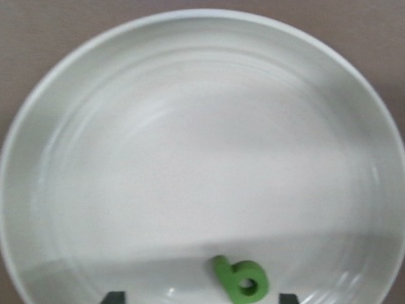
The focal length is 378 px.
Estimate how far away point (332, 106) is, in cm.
17.8
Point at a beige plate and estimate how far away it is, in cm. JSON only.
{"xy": [207, 134], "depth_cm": 18.9}
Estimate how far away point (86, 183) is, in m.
0.19
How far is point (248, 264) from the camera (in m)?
0.21
